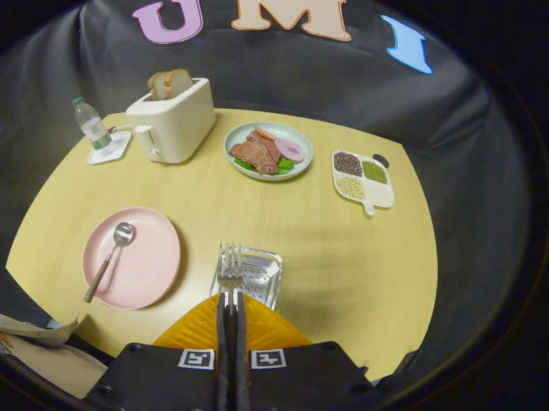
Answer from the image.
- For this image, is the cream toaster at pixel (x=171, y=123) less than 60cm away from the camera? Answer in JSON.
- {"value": true}
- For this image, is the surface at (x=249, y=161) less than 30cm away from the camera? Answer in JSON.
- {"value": false}
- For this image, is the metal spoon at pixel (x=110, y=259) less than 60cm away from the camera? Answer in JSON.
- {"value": true}
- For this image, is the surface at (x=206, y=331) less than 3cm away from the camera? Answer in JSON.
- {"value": false}
